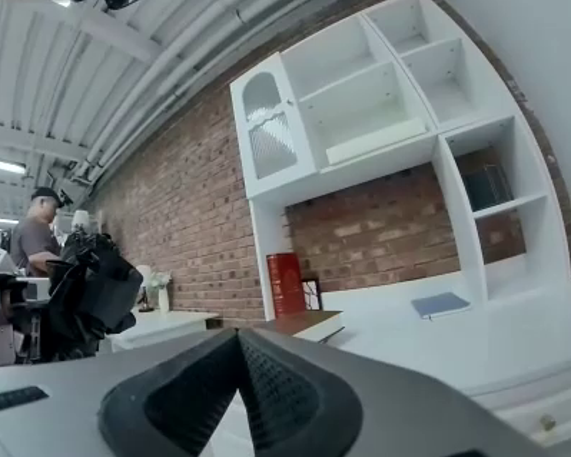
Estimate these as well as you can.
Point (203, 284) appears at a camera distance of 135 centimeters.
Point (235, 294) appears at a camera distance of 123 centimeters.
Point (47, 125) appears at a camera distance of 147 centimeters.
